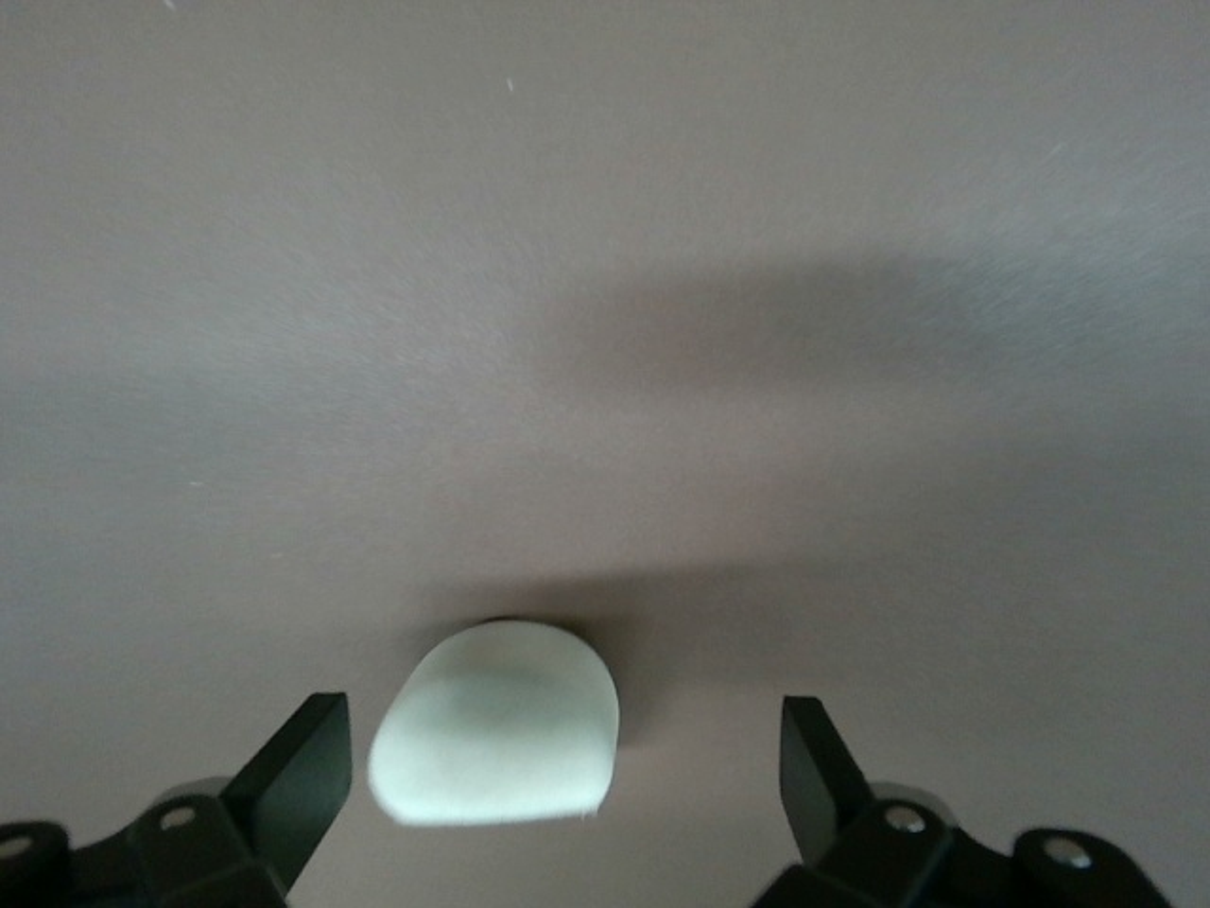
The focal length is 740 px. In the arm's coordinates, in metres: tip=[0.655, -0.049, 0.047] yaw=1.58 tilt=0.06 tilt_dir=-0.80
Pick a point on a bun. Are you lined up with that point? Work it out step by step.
Bun: pixel (496, 727)
Where the gripper would land: (572, 705)
Error right in the picture ≈ -0.017 m
Error up in the picture ≈ -0.001 m
Picture right, in the arm's axes = (cos(yaw), sin(yaw)) = (cos(1.58), sin(1.58)) = (-0.009, 1.000)
Picture up, in the arm's axes = (-sin(yaw), cos(yaw)) = (-1.000, -0.009)
Move = error right × picture right + error up × picture up = -0.017 × (-0.009, 1.000) + (-0.001) × (-1.000, -0.009) = (0.001, -0.017) m
New position = tip + move = (0.655, -0.049) + (0.001, -0.017) = (0.656, -0.066) m
Distance to move = √(0.001² + (-0.017)²) = 0.017 m
Lined up (within 0.02 m)? 0.017 < 0.02, so yes
